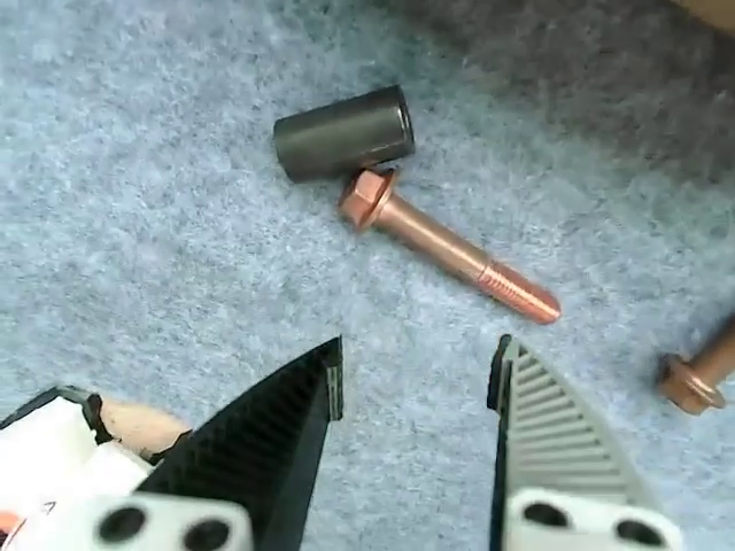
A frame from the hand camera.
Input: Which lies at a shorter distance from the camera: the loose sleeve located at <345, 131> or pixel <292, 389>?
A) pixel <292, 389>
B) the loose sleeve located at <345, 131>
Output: A
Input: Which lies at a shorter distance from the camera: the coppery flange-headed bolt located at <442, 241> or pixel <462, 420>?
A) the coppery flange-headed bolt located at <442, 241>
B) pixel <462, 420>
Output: A
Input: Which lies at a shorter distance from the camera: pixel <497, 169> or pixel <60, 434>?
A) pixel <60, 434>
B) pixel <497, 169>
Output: B
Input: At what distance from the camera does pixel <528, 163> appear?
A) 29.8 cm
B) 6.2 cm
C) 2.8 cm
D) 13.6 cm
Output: D
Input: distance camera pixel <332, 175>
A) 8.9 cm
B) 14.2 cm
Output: B
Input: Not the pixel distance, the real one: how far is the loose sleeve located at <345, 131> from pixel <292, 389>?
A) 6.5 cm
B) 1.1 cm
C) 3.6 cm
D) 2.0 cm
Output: A
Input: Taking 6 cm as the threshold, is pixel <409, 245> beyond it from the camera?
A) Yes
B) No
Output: A
